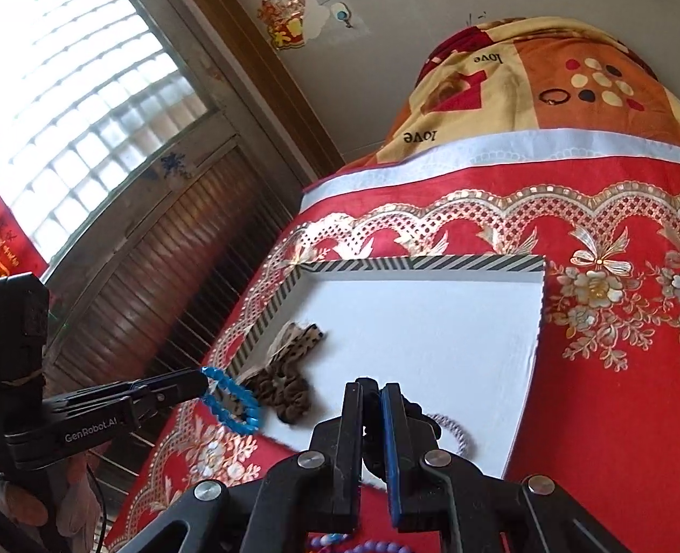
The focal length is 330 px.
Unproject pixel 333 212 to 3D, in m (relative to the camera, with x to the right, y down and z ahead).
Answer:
(-0.011, -0.104, 0.534)

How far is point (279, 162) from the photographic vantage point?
2.658ft

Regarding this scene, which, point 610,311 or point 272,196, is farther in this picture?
point 272,196

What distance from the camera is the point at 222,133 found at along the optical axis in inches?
26.72

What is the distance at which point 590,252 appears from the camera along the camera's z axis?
0.889 ft

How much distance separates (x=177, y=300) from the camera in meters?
0.604

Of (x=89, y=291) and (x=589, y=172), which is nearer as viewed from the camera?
(x=589, y=172)

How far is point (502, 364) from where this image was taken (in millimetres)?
246

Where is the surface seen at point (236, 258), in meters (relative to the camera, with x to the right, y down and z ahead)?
(-0.231, -0.044, 0.720)

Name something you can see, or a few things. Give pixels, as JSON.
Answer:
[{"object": "barred window", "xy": [55, 105]}]

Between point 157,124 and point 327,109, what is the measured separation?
1.445 feet

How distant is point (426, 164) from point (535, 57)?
0.314m

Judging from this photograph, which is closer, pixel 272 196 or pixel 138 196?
pixel 138 196

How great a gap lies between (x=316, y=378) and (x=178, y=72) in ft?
2.354

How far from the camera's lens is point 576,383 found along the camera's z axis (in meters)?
0.200

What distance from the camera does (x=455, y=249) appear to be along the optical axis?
375 millimetres

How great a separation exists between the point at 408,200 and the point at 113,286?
520 mm

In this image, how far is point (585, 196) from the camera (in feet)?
0.954
